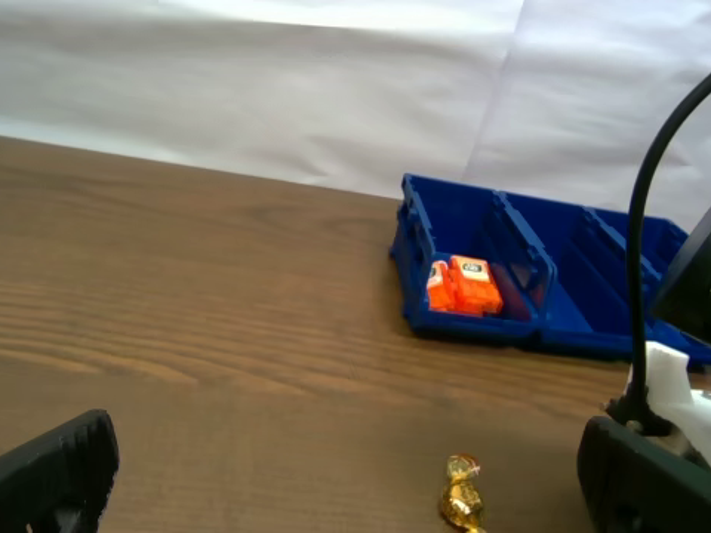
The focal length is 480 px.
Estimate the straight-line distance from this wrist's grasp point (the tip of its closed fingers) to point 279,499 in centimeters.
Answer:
19.0

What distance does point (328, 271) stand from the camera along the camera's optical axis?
45.9cm

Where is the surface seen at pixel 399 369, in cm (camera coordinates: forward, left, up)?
(36.5, -3.3, -7.8)

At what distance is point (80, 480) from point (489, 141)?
564mm

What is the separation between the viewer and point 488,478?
299 mm

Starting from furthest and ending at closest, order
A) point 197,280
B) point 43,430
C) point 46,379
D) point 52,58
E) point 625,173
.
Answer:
1. point 625,173
2. point 52,58
3. point 197,280
4. point 46,379
5. point 43,430

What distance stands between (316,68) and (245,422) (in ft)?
1.300

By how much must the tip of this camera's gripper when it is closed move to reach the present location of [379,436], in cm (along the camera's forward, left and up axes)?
(21.3, -1.9, -7.3)

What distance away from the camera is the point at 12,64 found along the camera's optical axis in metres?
0.530

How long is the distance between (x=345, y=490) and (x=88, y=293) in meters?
0.245

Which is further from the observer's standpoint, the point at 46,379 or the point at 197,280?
the point at 197,280

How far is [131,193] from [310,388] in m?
0.325

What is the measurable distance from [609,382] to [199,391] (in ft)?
1.076

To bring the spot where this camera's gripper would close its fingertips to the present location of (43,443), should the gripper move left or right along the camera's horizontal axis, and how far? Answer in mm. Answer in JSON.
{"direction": "left", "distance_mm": 50}

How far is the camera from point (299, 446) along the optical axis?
0.951ft

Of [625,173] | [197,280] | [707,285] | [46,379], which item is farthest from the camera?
[625,173]

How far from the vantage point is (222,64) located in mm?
536

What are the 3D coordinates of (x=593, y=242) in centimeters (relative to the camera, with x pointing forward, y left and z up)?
(47.9, -23.3, 2.4)

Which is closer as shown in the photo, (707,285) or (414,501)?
(707,285)

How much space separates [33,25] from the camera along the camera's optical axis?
51.1 cm

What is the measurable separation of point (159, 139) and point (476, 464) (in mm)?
509

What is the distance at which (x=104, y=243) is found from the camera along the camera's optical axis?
0.424m

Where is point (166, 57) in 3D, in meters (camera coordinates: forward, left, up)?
(0.533, 0.213, 0.237)

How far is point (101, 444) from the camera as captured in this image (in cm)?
9.3

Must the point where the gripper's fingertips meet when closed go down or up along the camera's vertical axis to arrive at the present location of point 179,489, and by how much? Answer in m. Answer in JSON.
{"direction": "down", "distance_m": 0.083}

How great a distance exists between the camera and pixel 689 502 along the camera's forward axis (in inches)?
2.60

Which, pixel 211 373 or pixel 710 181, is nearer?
pixel 211 373
